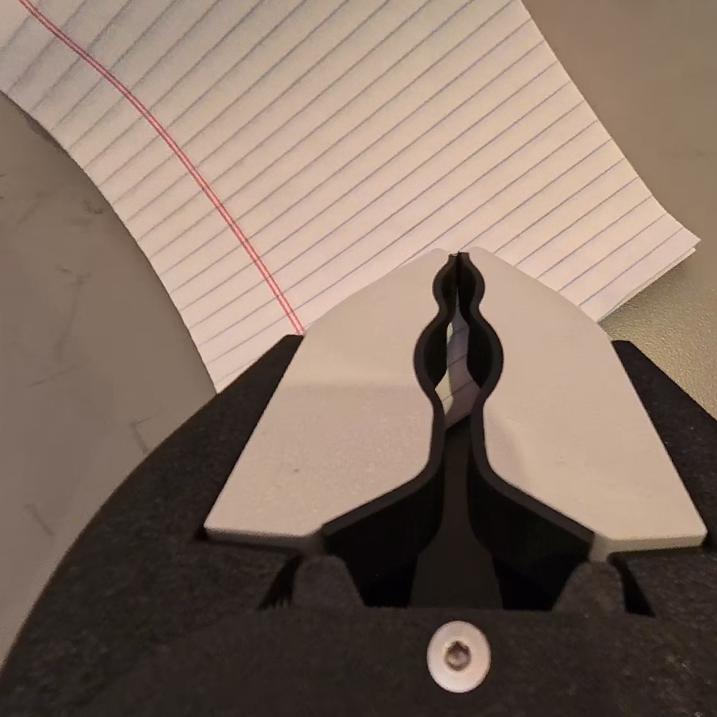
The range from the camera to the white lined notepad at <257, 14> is 16 cm.
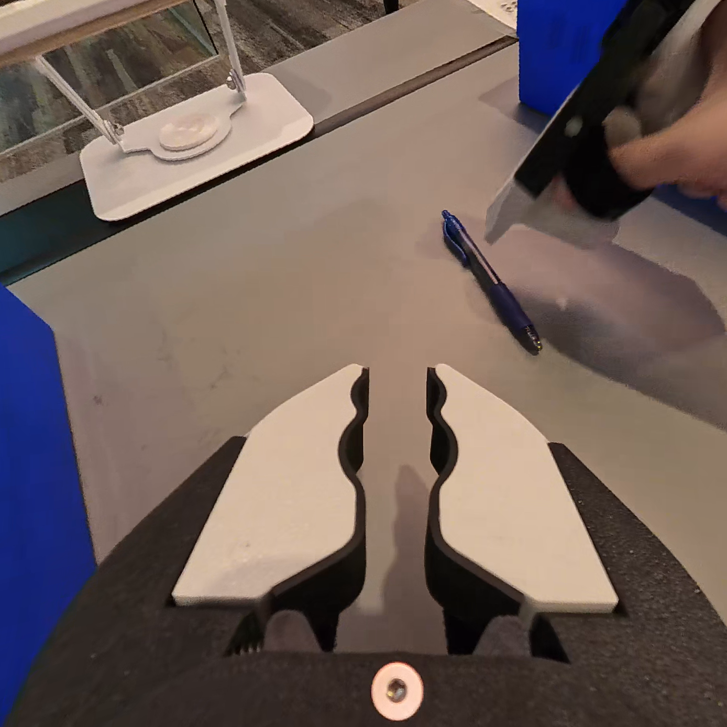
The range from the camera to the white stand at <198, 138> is 45 cm.
